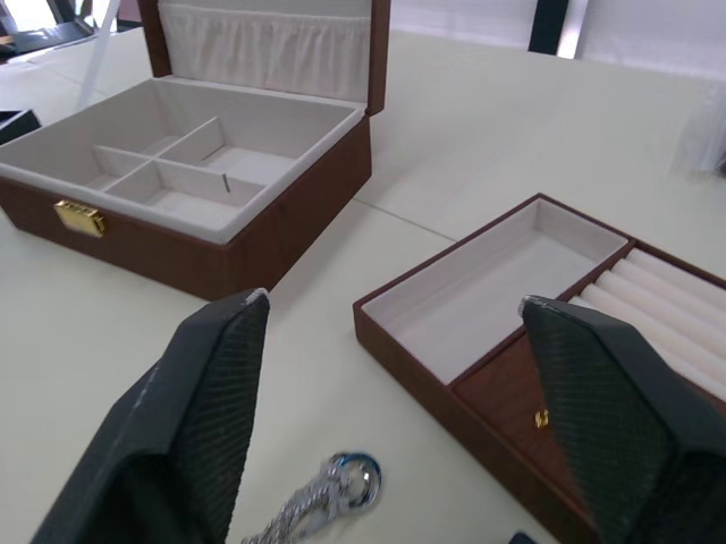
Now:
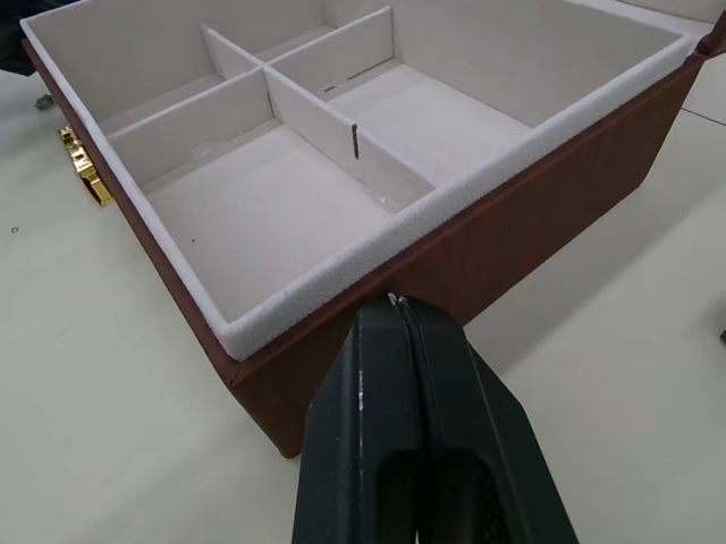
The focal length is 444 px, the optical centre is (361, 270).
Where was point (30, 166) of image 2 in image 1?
out of view
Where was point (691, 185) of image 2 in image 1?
[357, 249]
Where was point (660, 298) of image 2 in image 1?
[325, 315]
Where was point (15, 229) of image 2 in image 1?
out of view
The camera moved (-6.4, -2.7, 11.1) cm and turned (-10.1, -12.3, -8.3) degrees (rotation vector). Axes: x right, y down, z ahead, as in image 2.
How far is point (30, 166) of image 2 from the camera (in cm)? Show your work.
Same point in image 1: out of view, so can't triangulate
Depth by eye ≈ 23.4 cm
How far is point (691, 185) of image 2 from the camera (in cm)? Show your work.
Same point in image 1: (357, 249)
Lens distortion: small
Corrected for the turn = (357, 249) rotated by (10.1, 12.3, 8.3) degrees = (464, 174)
Parallax in x = 464 - 691 = -227 px
Pixels from centre = 464 - 361 = 103 px
Depth = (focal length · move right - pixels from centre · move ahead) / parallax = (444 · (-6.4) - 103 · 11.1) / (-227) = (-2841.6 - 1143.3) / (-227) = -3984.9 / (-227) = 17.6 cm
